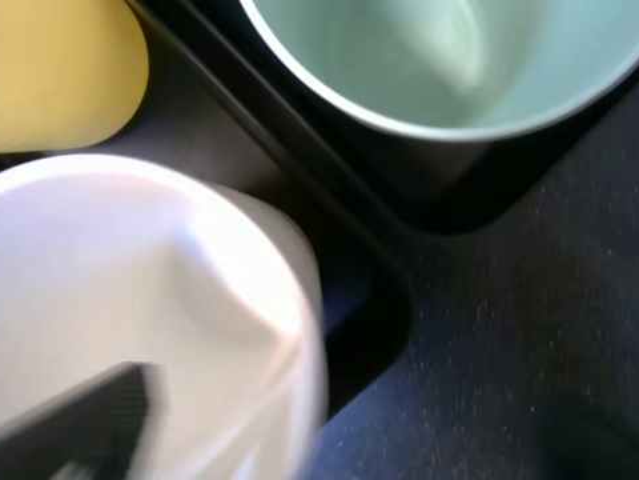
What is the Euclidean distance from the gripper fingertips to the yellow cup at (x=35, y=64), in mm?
I estimate 92 mm.
